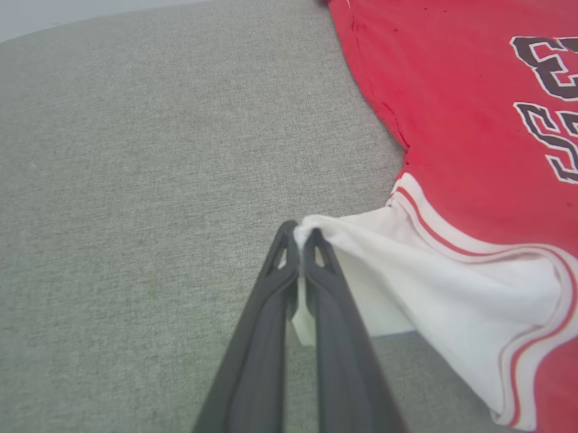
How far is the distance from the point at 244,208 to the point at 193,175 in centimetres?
4.3

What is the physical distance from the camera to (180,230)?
17.1 centimetres

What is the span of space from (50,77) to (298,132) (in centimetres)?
24.4

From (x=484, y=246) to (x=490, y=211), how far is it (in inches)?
0.89

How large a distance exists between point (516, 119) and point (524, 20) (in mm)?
154

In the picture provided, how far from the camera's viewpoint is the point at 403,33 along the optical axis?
24.4 centimetres

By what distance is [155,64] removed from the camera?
0.260 metres

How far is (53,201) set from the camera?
0.192 m

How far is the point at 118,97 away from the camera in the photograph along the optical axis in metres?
0.239

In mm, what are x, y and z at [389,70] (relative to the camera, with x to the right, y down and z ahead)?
(78, -115, 218)

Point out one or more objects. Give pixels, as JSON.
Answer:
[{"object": "white cloth", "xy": [433, 270]}]

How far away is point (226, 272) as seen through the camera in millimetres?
157

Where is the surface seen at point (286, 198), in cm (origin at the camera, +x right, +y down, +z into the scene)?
(-0.1, -1.1, 17.3)

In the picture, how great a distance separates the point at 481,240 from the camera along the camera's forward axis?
0.146 metres

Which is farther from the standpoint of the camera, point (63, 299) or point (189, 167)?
point (189, 167)

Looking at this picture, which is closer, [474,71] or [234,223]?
[234,223]

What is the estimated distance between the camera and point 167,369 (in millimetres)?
141

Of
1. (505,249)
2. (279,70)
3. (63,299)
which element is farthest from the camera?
(279,70)
